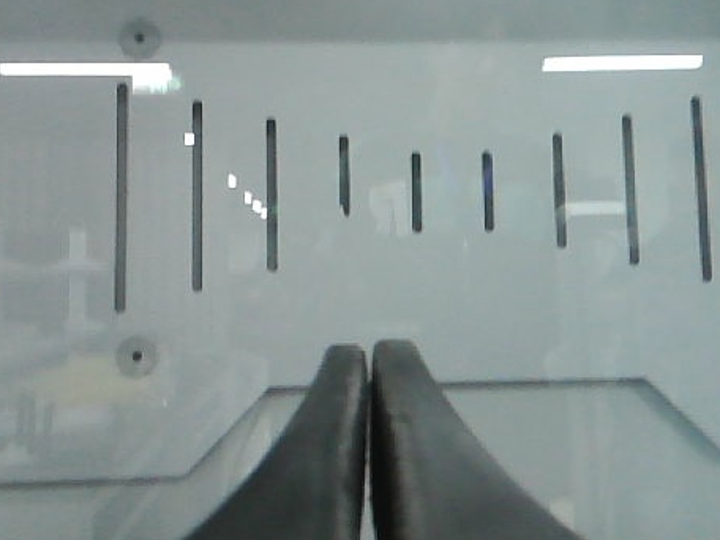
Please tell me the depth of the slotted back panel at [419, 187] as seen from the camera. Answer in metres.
The slotted back panel at [419, 187] sits about 1.059 metres away.
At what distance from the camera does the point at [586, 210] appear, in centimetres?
That's 107.1 centimetres.
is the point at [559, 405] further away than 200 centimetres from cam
No.
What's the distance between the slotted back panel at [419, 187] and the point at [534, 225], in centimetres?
Roughly 16.7 centimetres.
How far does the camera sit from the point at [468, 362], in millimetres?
Estimated at 1069 millimetres.
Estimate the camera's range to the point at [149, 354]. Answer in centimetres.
It's 104.2 centimetres away.
